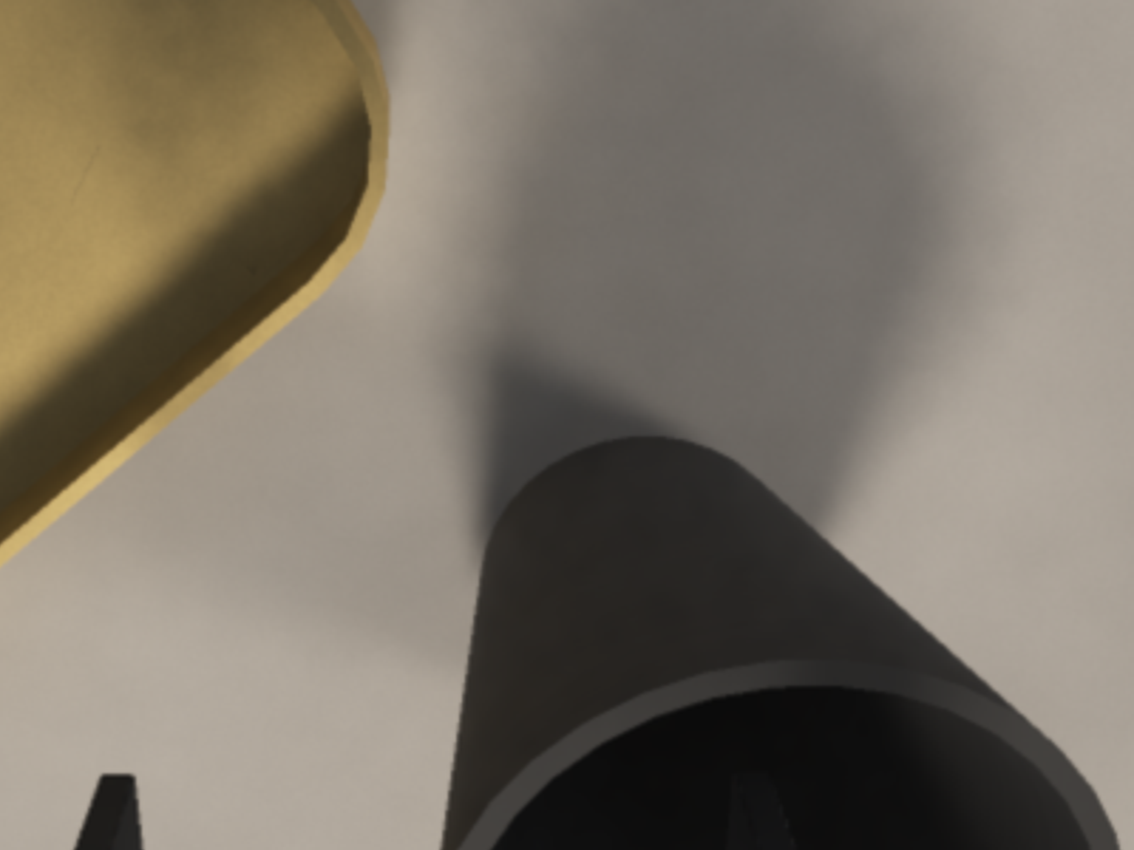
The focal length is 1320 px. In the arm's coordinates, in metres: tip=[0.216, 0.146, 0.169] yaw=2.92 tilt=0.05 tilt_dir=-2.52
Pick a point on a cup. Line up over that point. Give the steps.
Cup: at (636, 828)
Where the gripper would land: (420, 548)
Gap right in the picture ≈ 0.033 m
Gap up in the picture ≈ -0.035 m
Picture right, in the arm's axes = (cos(yaw), sin(yaw)) = (cos(2.92), sin(2.92)) = (-0.976, 0.220)
Picture up, in the arm's axes = (-sin(yaw), cos(yaw)) = (-0.220, -0.976)
Move = gap right * picture right + gap up * picture up = 0.033 * (-0.976, 0.220) + (-0.035) * (-0.220, -0.976) = (-0.025, 0.041) m
Goal = tip + move = (0.216, 0.146) + (-0.025, 0.041) = (0.191, 0.187) m
Length of the move = sqrt((-0.025)^2 + 0.041^2) = 0.048 m
Lined up before the move (within 0.02 m)? 0.048 >= 0.02, so no
